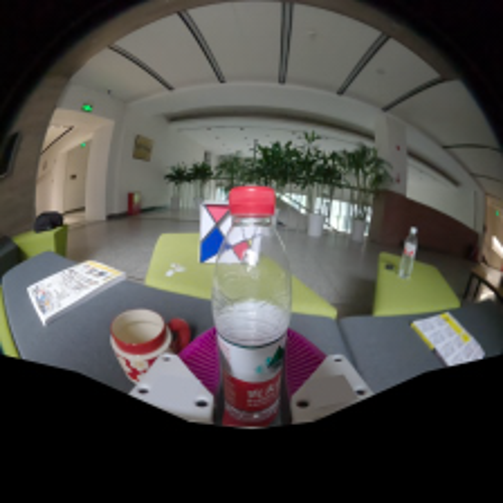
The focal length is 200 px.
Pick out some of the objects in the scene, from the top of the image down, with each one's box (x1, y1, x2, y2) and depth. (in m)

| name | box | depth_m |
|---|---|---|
| green potted plant | [294, 132, 326, 236] | 3.241 |
| framed wall picture | [132, 135, 153, 162] | 4.215 |
| green potted plant | [339, 144, 393, 243] | 3.096 |
| green potted plant | [189, 162, 213, 207] | 5.527 |
| green potted plant | [164, 164, 191, 209] | 5.457 |
| red fire extinguisher box | [128, 193, 141, 216] | 4.166 |
| colorful geometric box | [200, 200, 231, 263] | 0.644 |
| green ottoman | [144, 234, 337, 319] | 0.638 |
| red and white mug | [110, 310, 191, 384] | 0.203 |

